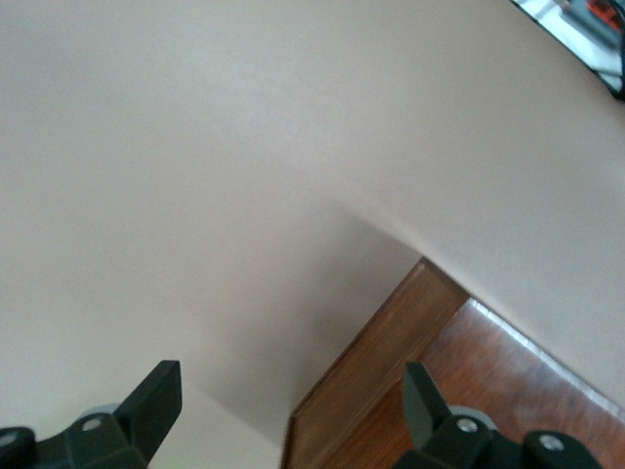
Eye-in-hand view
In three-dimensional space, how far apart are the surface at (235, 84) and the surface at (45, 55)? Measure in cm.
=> 29.5 cm
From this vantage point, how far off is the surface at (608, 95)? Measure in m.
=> 0.537 m
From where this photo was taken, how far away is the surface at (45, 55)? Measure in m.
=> 0.570 m
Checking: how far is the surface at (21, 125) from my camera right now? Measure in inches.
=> 23.1 in
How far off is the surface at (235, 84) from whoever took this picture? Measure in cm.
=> 56.2 cm
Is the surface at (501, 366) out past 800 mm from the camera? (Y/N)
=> N
